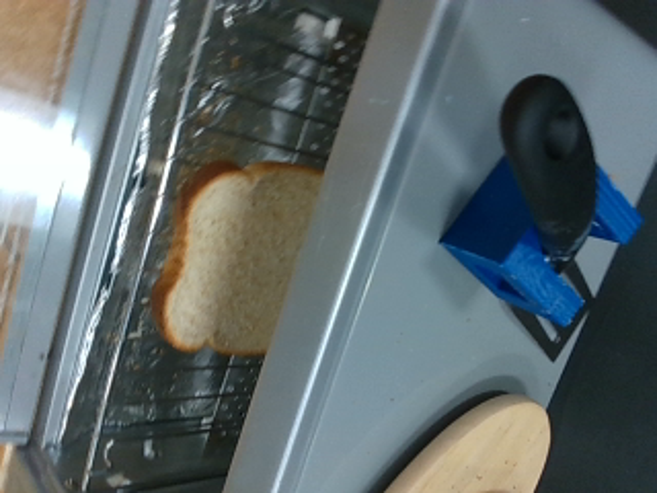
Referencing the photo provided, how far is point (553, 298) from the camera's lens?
22.3 cm

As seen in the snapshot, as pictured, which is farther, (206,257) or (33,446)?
(33,446)

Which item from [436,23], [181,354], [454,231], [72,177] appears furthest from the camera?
[181,354]

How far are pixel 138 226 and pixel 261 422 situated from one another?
0.466ft

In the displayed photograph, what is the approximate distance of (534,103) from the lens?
0.156 metres

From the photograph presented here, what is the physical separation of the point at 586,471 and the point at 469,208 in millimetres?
333

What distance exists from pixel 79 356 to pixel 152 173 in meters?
0.110

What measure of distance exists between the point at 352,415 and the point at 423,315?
0.050m

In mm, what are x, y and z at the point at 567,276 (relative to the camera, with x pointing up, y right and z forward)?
(-16, 116, 318)

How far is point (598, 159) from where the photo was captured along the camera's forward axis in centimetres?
29.3

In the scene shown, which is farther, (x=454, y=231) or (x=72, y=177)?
(x=72, y=177)

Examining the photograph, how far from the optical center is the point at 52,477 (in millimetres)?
339

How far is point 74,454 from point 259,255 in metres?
0.161

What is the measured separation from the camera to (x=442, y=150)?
0.229m

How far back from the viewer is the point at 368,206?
221 mm

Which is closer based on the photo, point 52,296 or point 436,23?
point 436,23

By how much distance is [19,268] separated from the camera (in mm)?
335

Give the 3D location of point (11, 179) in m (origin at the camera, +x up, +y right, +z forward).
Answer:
(0.033, -0.171, 0.330)

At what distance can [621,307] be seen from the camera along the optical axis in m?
0.483

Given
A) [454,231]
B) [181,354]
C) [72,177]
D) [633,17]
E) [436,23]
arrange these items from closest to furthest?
[436,23], [454,231], [633,17], [72,177], [181,354]

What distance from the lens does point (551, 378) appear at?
349mm

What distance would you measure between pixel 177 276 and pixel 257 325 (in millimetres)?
59

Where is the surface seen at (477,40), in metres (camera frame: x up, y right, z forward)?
(0.071, 0.048, 0.219)
